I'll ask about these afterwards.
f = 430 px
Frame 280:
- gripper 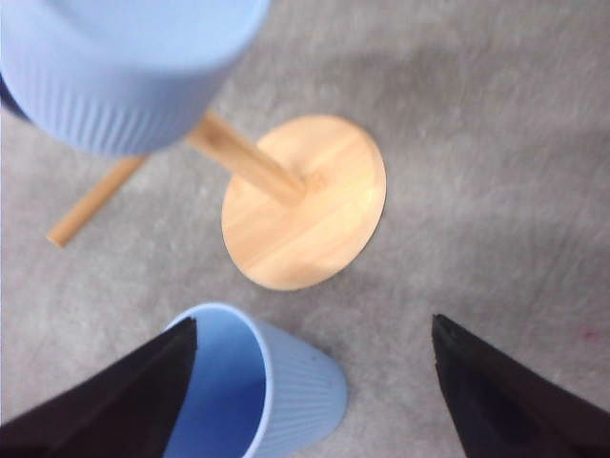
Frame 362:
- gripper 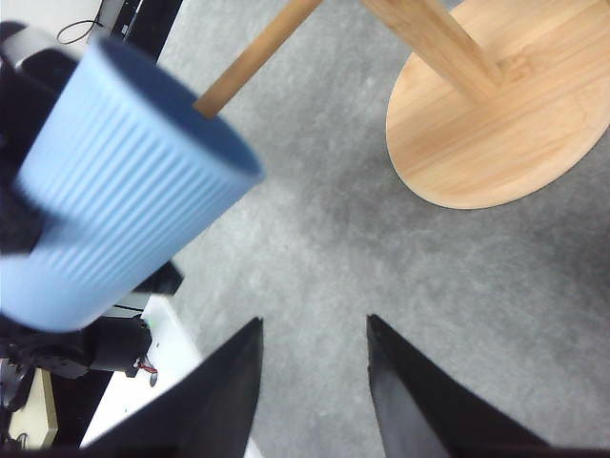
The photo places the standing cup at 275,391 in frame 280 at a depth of 19.3 centimeters.
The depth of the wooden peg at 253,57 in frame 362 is 18.0 centimeters.
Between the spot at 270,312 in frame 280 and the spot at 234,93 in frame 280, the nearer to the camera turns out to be the spot at 270,312 in frame 280.
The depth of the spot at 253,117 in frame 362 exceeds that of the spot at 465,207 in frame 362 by 23.6 centimeters.
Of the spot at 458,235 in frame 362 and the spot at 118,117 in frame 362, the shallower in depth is the spot at 118,117 in frame 362.
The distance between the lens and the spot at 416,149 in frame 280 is 31.9 centimeters.
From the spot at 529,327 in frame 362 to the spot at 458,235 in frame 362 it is 6.7 centimeters.
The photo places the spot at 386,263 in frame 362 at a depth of 30.0 centimeters.
